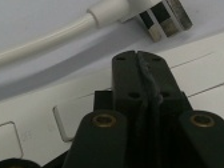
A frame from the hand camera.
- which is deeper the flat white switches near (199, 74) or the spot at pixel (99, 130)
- The flat white switches near (199, 74)
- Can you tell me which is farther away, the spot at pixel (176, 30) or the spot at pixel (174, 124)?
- The spot at pixel (176, 30)
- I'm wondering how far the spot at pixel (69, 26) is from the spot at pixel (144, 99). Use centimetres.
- Roughly 6.0 centimetres
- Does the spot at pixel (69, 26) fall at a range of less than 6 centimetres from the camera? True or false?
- False
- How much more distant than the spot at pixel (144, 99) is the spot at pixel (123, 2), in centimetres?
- Roughly 4.8 centimetres
